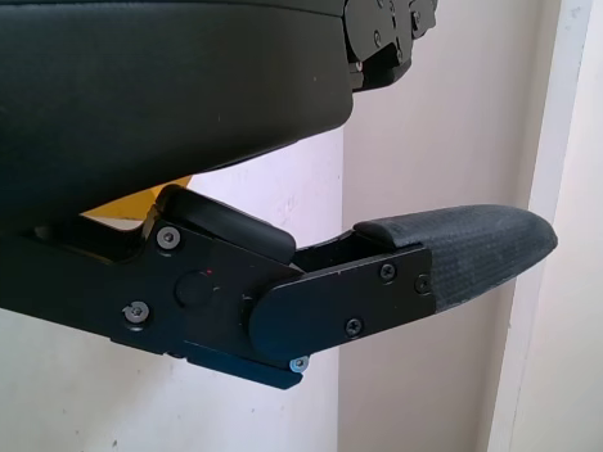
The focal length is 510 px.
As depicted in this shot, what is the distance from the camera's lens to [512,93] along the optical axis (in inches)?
17.92

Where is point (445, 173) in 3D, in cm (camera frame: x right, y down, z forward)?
(14.2, -5.1, 49.6)

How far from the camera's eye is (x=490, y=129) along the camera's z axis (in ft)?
1.55

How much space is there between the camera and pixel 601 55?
0.45 m

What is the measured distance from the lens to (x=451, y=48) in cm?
45.3

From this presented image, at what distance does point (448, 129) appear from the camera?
0.48 meters

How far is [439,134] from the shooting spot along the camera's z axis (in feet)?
1.58

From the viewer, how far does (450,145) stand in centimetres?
48.5

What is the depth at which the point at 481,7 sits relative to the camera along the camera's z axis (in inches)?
17.17

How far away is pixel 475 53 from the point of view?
17.73 inches
